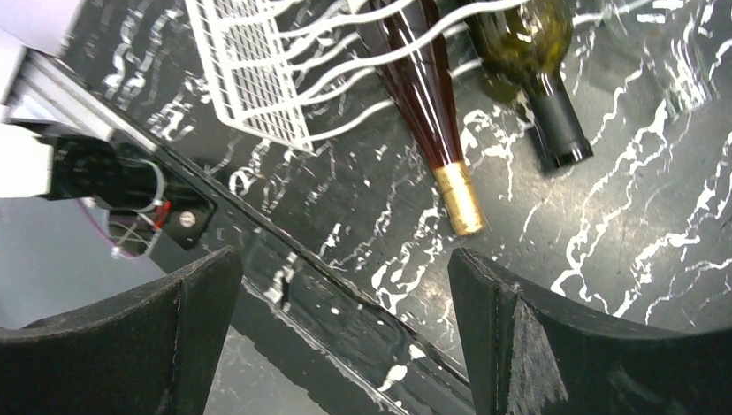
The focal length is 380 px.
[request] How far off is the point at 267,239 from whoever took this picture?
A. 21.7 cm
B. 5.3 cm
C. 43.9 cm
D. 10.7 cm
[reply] C.
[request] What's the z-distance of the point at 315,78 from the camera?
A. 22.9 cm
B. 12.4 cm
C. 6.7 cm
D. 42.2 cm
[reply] D.
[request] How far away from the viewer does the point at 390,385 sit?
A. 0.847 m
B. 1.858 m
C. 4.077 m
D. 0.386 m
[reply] D.
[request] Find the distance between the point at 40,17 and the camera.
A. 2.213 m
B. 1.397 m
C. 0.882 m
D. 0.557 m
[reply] D.
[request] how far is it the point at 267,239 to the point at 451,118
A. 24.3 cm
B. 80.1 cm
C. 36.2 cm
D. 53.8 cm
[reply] A.
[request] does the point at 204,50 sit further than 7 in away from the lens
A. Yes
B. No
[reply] A.
